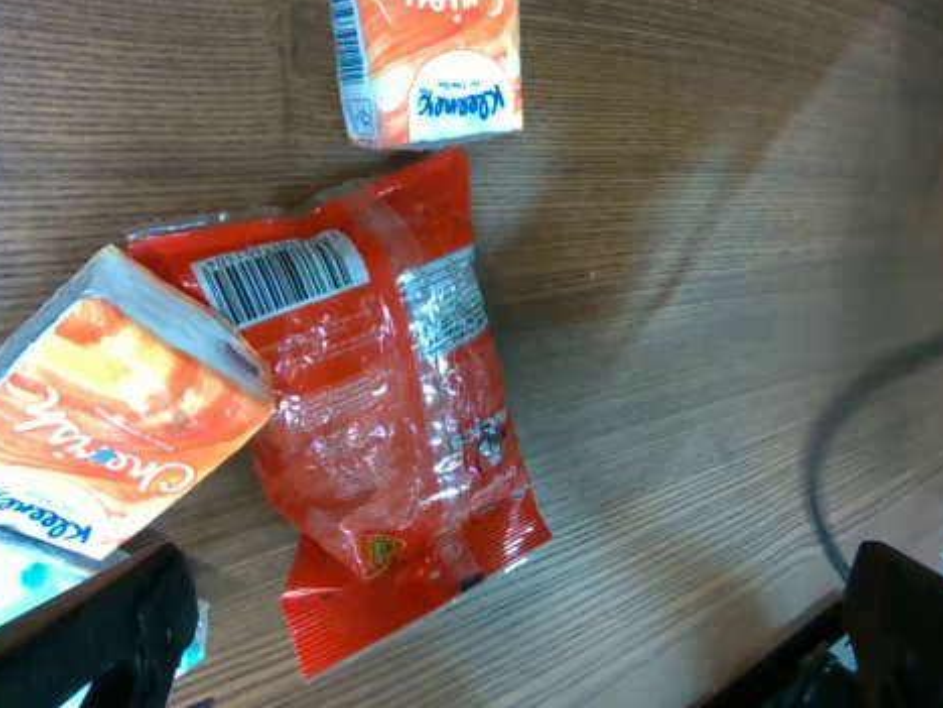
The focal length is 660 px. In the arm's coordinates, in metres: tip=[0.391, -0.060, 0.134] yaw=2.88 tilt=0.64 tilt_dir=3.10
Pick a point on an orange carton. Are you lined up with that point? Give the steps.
Orange carton: at (113, 402)
Where the gripper would land, going straight down: (279, 359)
Gap right in the image ~ -0.041 m
Gap up in the image ~ 0.001 m
Image right, in the arm's axes = (cos(yaw), sin(yaw)) = (cos(2.88), sin(2.88)) = (-0.966, 0.259)
Image up, in the arm's axes = (-sin(yaw), cos(yaw)) = (-0.259, -0.966)
Move = gap right * image right + gap up * image up = -0.041 * (-0.966, 0.259) + 0.001 * (-0.259, -0.966) = (0.039, -0.012) m
Target = tip + move = (0.391, -0.060) + (0.039, -0.012) = (0.430, -0.072) m
Length of the move = sqrt(0.039**2 + (-0.012)**2) = 0.041 m
Lined up (within 0.02 m)? 0.041 >= 0.02, so no
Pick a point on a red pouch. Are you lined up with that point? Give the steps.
Red pouch: at (343, 283)
Where the gripper would land, going straight down: (279, 359)
Gap right in the image ~ 0.022 m
Gap up in the image ~ 0.019 m
Image right, in the arm's axes = (cos(yaw), sin(yaw)) = (cos(2.88), sin(2.88)) = (-0.966, 0.259)
Image up, in the arm's axes = (-sin(yaw), cos(yaw)) = (-0.259, -0.966)
Move = gap right * image right + gap up * image up = 0.022 * (-0.966, 0.259) + 0.019 * (-0.259, -0.966) = (-0.026, -0.013) m
Target = tip + move = (0.391, -0.060) + (-0.026, -0.013) = (0.365, -0.073) m
Length of the move = sqrt((-0.026)**2 + (-0.013)**2) = 0.029 m
Lined up (within 0.02 m)? 0.029 >= 0.02, so no
